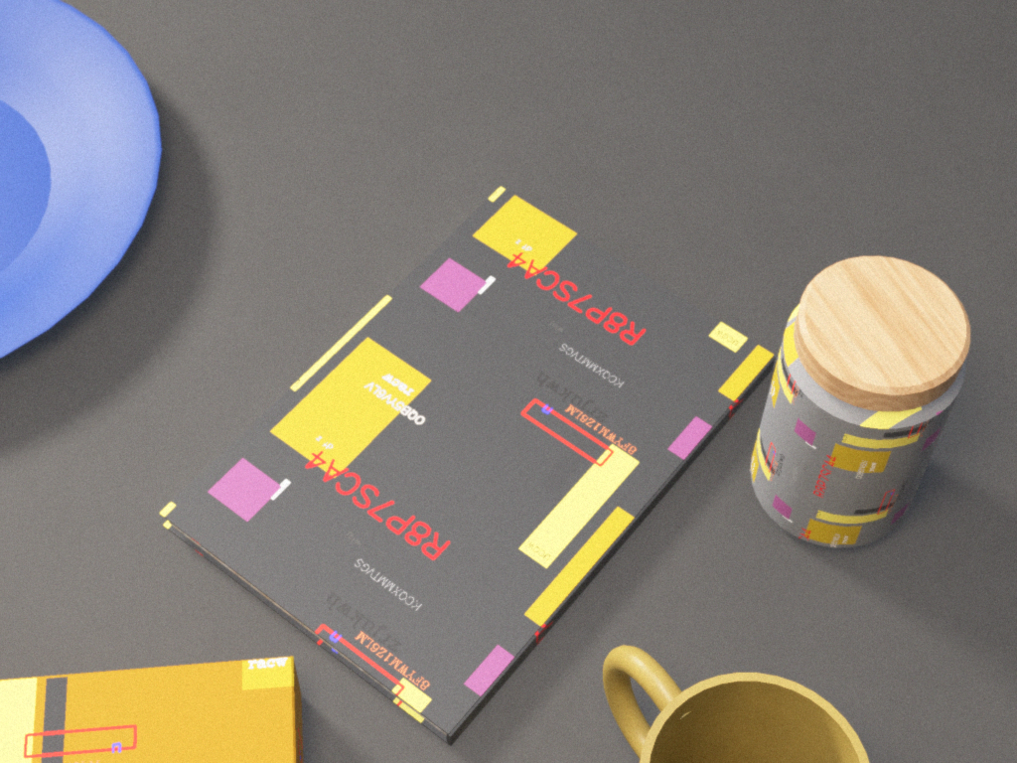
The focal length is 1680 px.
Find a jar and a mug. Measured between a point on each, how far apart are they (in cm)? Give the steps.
Jar: at (858, 399), depth ≈ 59.8 cm
Mug: at (725, 717), depth ≈ 58.1 cm
Difference in the image plane ≈ 12.1 cm
Depth difference = 59.8 - 58.1 = 1.7 cm
Distance = √(difference in the image plane² + depth difference²) = √(12.1² + 1.7²) = 12.2 cm
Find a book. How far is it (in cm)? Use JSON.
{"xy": [469, 458], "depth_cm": 69.5}
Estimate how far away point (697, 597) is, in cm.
67.3
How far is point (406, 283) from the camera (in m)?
0.74
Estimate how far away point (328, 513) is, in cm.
67.9
